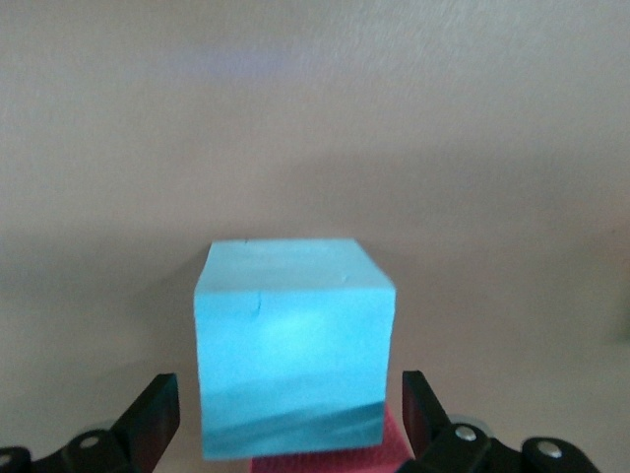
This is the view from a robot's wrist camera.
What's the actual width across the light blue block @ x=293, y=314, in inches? 2.4 in
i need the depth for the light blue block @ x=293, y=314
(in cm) 11.7 cm
